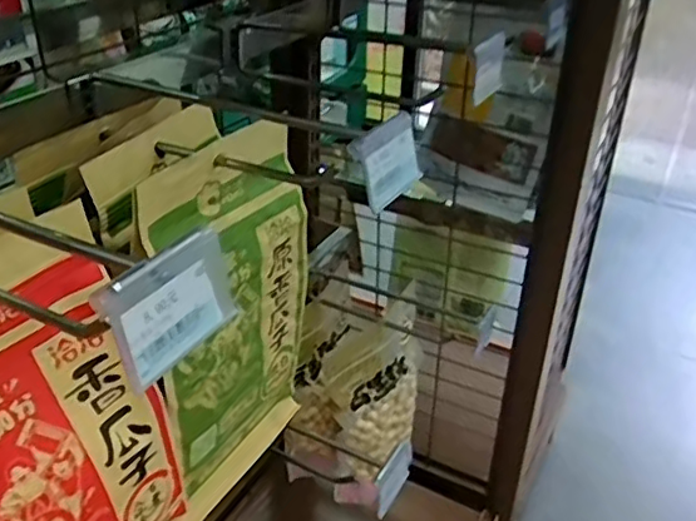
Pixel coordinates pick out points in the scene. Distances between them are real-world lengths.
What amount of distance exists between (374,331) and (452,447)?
386 mm

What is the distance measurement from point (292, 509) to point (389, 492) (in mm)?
509

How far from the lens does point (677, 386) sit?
5.212 feet

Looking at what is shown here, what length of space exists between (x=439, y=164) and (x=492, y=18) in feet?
0.763

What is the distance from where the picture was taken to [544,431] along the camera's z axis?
130.4cm

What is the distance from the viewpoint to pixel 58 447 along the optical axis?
332mm

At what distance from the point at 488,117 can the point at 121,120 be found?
474mm

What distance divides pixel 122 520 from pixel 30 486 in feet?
0.210

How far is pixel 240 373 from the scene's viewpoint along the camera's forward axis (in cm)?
45.7

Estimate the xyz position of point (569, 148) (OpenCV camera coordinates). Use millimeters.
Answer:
(224, -113, 707)

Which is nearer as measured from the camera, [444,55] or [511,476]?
[444,55]

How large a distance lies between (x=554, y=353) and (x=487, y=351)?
35.2 cm

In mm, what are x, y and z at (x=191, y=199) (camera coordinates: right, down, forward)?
(-86, -33, 384)

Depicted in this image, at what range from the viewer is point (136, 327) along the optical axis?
204mm

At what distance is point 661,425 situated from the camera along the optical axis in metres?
1.544

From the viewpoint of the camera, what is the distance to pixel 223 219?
15.74 inches

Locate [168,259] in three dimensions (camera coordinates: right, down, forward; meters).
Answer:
(-0.055, 0.000, 0.215)

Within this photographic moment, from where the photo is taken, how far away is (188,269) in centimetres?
22.2

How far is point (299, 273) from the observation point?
489mm

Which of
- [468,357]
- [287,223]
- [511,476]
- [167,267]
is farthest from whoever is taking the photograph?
[511,476]

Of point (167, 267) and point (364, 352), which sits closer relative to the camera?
point (167, 267)

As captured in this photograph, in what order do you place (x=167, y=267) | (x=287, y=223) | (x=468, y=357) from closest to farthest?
(x=167, y=267) → (x=287, y=223) → (x=468, y=357)

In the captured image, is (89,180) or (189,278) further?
(89,180)
